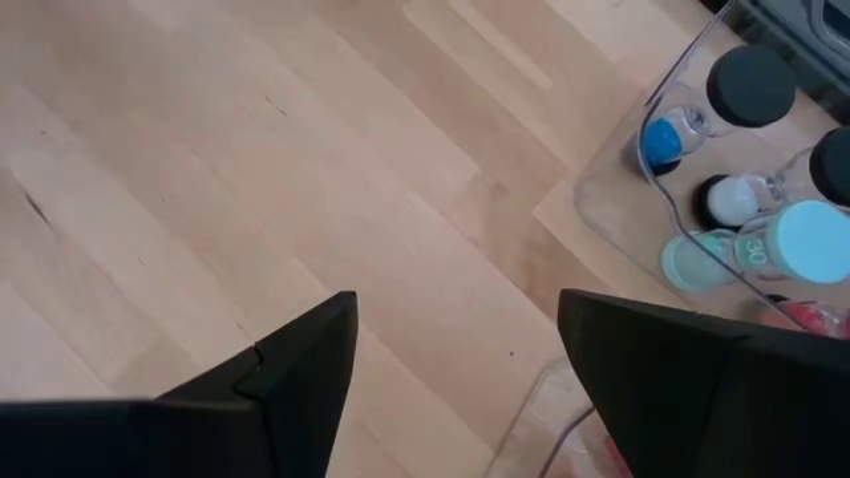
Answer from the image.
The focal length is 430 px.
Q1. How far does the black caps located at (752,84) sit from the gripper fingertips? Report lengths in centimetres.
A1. 23.4 cm from the fingertips.

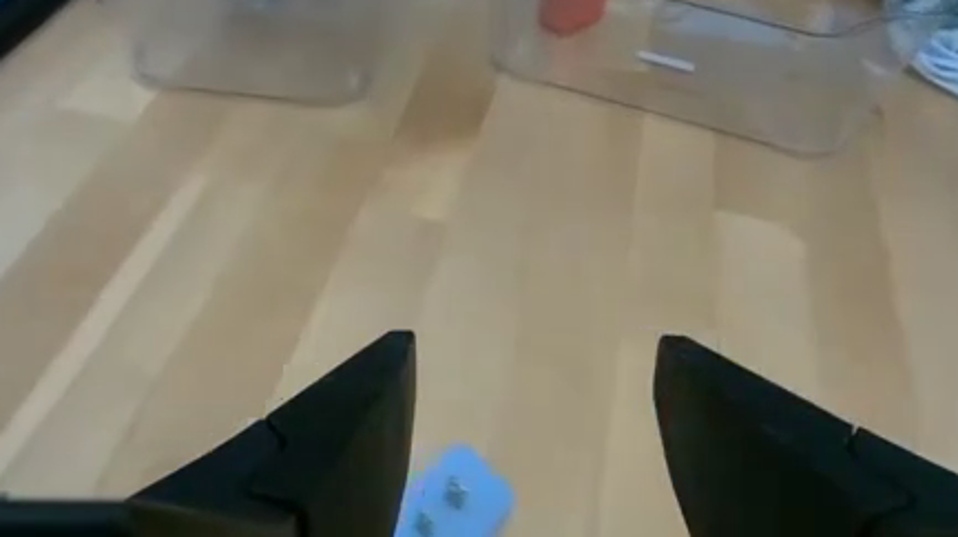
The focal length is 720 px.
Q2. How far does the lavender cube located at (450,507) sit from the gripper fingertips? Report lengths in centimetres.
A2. 13.0 cm from the fingertips.

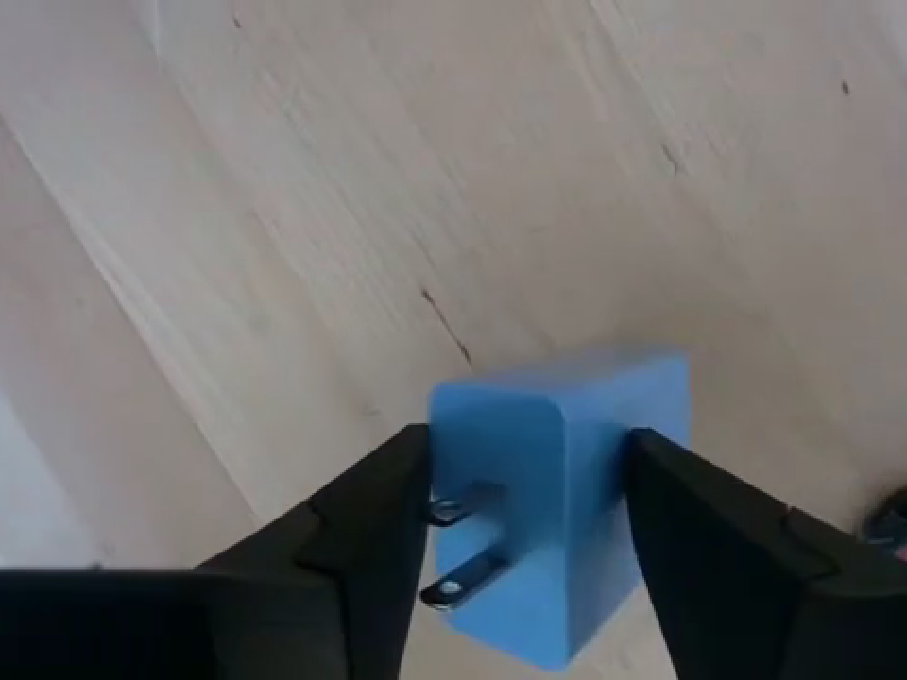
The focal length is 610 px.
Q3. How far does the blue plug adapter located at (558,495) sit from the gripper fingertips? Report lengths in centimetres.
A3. 1.8 cm from the fingertips.

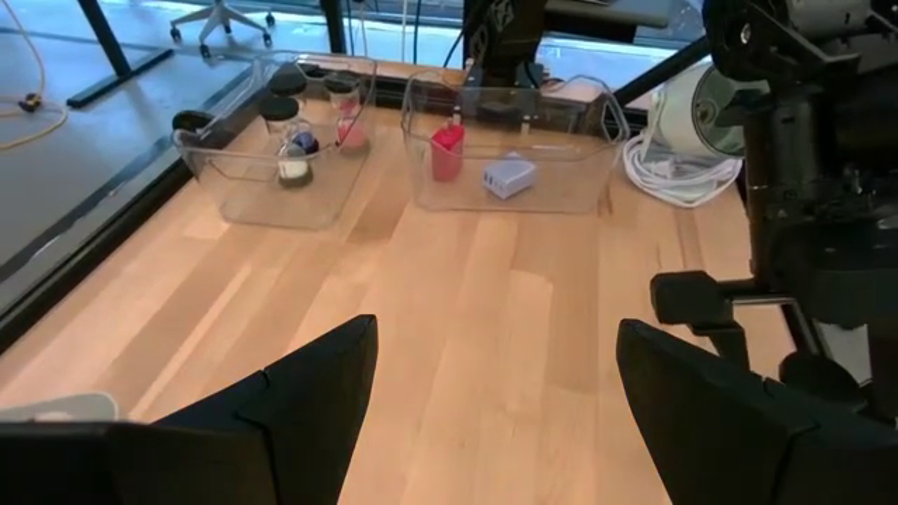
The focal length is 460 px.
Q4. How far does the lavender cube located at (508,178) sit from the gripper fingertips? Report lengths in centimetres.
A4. 43.0 cm from the fingertips.

